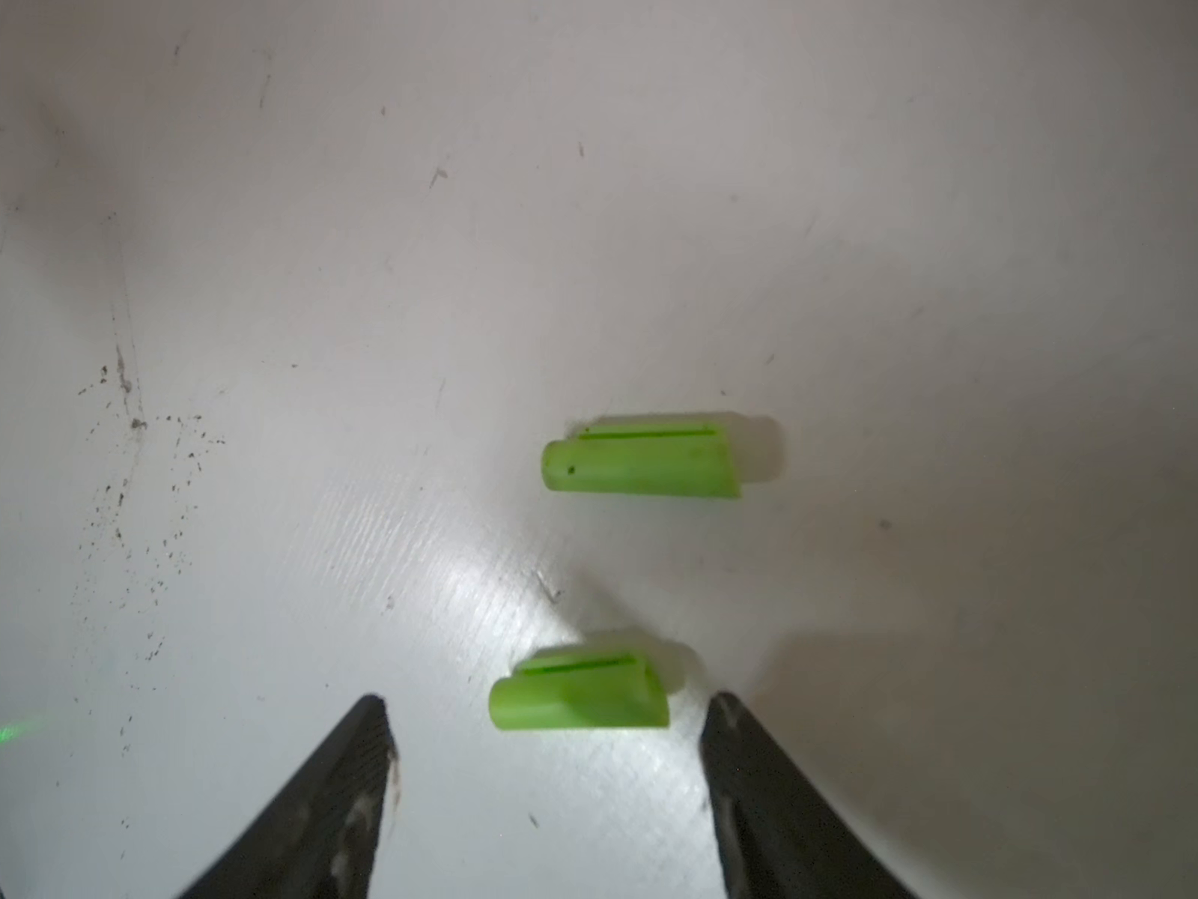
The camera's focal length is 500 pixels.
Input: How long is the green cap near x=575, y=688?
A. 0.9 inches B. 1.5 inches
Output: B. 1.5 inches
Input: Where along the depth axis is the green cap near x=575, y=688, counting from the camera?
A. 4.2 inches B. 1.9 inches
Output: A. 4.2 inches
